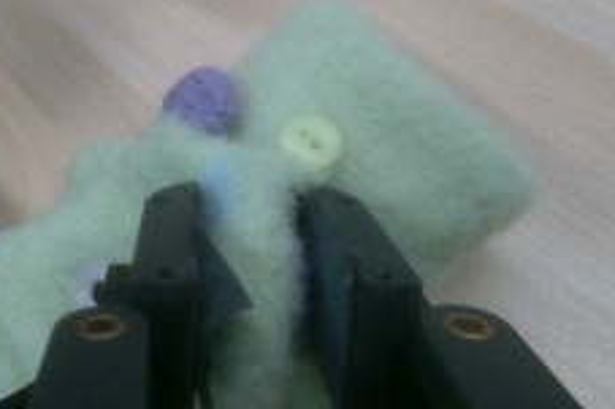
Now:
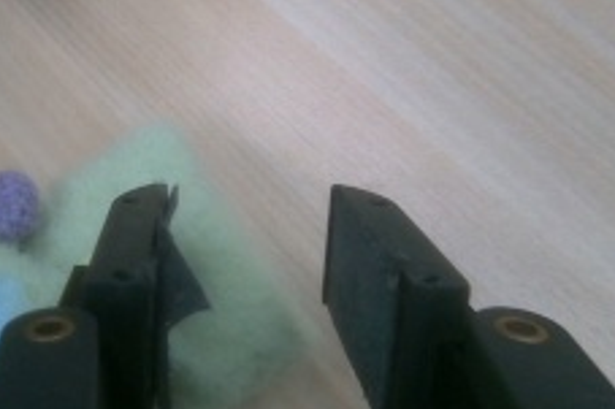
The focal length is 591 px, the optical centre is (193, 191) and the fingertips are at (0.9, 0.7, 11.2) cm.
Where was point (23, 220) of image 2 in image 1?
[227, 109]
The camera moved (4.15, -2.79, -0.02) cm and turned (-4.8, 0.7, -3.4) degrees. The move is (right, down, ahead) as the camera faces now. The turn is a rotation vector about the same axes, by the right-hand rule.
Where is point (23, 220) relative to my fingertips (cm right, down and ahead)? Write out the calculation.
Same point in image 1: (227, 109)
Lens distortion: small
Corrected for the turn = (227, 109) rotated by (4.8, -0.7, 3.4) degrees = (227, 60)
Parallax in x = 227 − 23 = 204 px
Pixels from centre = 227 − 193 = 34 px
Depth = (focal length × move right − pixels from centre × move ahead) / parallax = (591 × 4.15 − 34 × (-0.02)) / 204 = (2452.65 − (-0.68)) / 204 = 2453.33 / 204 = 12.0 cm
Right of the camera = (x − centre x) × depth / focal length = (23 − 193) × 12.0 / 591 = -3.5 cm
Down from the camera = (y − centre y) × depth / focal length = (220 − 191) × 12.0 / 591 = 0.6 cm
From the fingertips = (right, down, depth) − fingertips = (-3.5, 0.6, 12.0) − (0.9, 0.7, 11.2) = (-4.4, -0.1, 0.8) cm
Is that point where the fingertips would close? maybe
